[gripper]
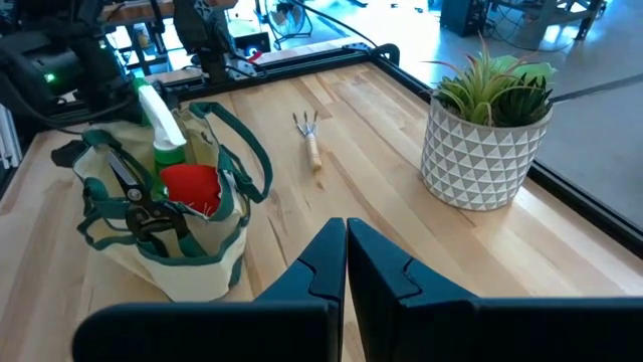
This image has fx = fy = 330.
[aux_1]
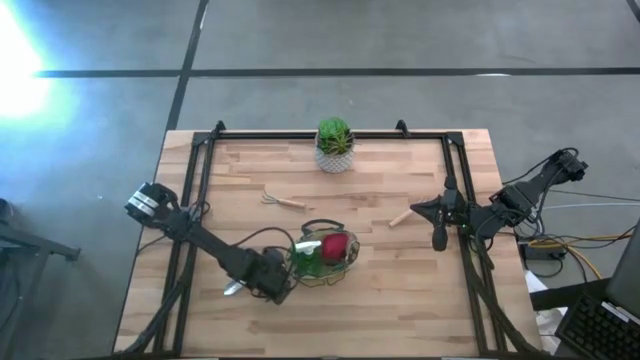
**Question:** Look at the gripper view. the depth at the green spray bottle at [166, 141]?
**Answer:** 33.0 centimeters, roughly.

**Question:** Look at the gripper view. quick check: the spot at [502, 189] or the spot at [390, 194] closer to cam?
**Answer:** The nearer one is the spot at [502, 189].

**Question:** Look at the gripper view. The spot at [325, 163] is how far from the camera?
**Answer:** I'd estimate 50.8 centimeters.

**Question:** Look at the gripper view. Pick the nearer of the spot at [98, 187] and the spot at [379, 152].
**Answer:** The spot at [98, 187] sits closer.

